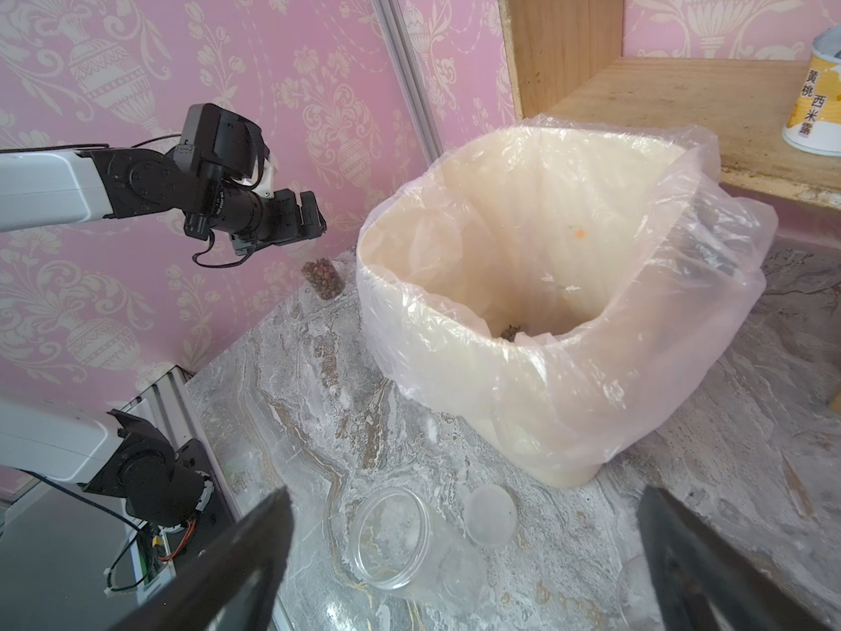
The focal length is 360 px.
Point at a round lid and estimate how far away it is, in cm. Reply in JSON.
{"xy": [488, 508], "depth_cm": 38.0}
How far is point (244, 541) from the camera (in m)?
0.075
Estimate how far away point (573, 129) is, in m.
0.306
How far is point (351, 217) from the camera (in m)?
0.854
